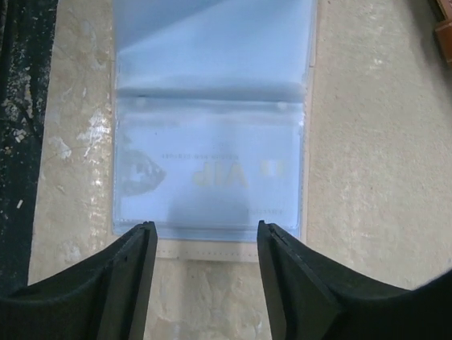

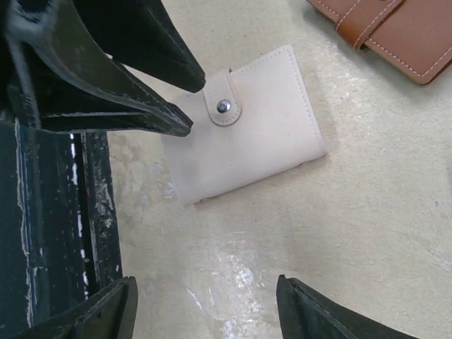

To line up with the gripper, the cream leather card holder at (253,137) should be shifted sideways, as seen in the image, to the left.
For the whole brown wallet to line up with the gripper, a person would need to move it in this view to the left.
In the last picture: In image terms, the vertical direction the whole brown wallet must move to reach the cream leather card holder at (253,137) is down.
